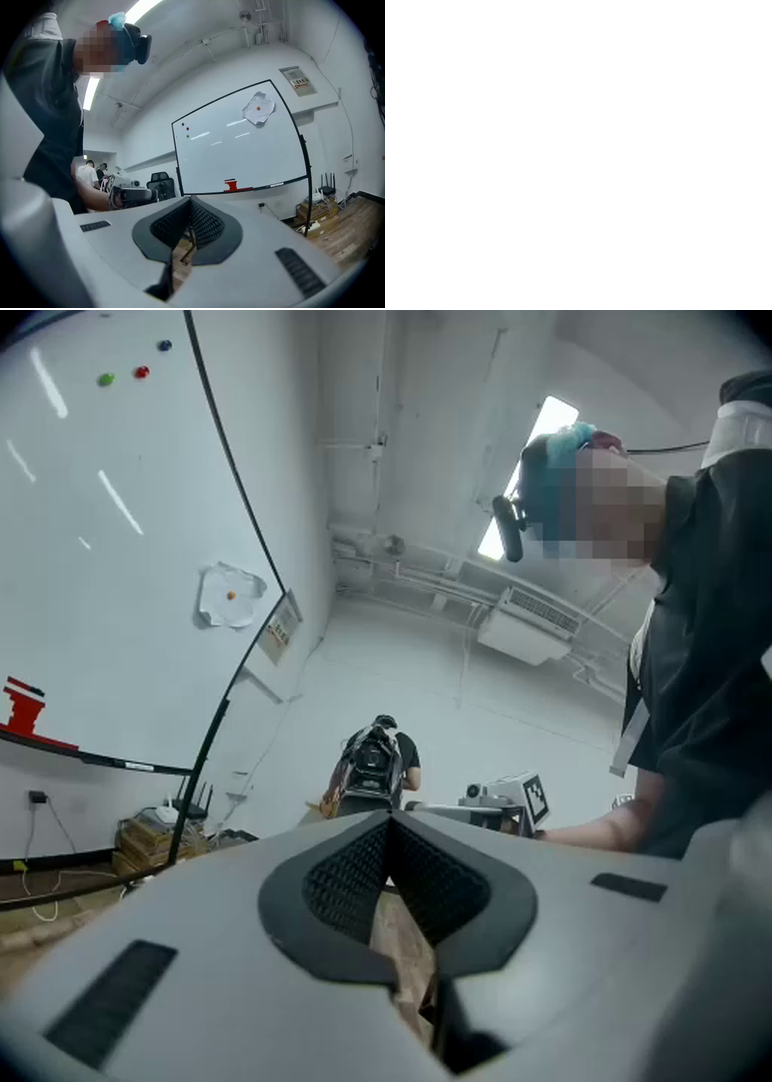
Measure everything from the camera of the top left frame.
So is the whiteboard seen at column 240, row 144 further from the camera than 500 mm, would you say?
yes
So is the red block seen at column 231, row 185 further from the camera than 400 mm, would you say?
yes
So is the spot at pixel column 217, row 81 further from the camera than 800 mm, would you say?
yes
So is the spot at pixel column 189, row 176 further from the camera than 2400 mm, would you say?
no
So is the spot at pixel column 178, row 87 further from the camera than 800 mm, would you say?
yes
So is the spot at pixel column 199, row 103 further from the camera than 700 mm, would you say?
yes
